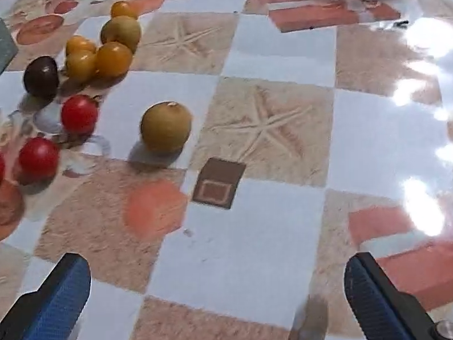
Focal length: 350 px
Prompt: From this photo, how wide is the lone brownish fruit?
Response: Approximately 25 millimeters

Prompt: The lone brownish fruit is how far from the camera?
Response: Approximately 160 millimeters

